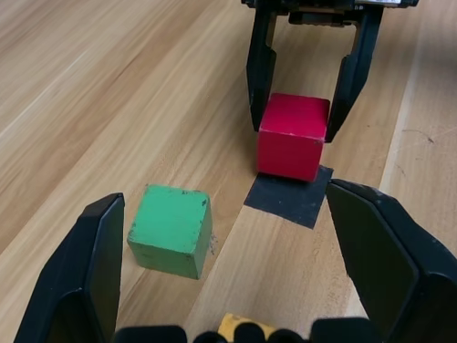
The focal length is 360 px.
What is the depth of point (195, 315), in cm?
21.5
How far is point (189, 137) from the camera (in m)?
0.298
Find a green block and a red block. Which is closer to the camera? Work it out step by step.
Green block: at (169, 227), depth ≈ 20.6 cm
Red block: at (292, 137), depth ≈ 22.7 cm
Comparison: 20.6 < 22.7
Closer to the camera: green block
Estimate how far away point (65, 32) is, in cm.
40.5
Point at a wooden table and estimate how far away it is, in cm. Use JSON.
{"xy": [26, 81], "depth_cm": 36.2}
